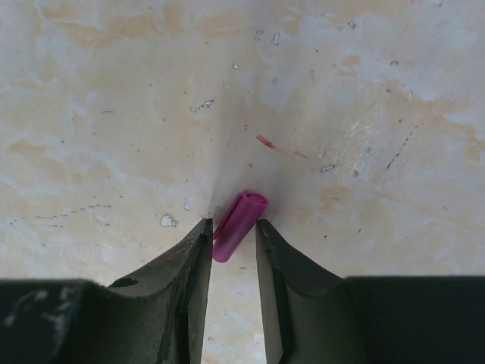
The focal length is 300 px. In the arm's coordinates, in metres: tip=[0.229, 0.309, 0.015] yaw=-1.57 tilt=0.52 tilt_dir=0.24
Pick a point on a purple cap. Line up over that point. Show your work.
Purple cap: pixel (239, 220)
Where the gripper would land: (235, 224)
Offset right in the image ≈ 0.003 m
Offset up in the image ≈ 0.005 m
Image right, in the arm's axes = (cos(yaw), sin(yaw)) = (cos(-1.57), sin(-1.57)) = (0.001, -1.000)
Image up, in the arm's axes = (-sin(yaw), cos(yaw)) = (1.000, 0.001)
Move = offset right × image right + offset up × image up = 0.003 × (0.001, -1.000) + 0.005 × (1.000, 0.001) = (0.005, -0.003) m
Goal = tip + move = (0.229, 0.309) + (0.005, -0.003) = (0.234, 0.306) m
Distance to move = √(0.005² + (-0.003)²) = 0.006 m
Already lined up (within 0.02 m)? 0.006 < 0.02, so yes
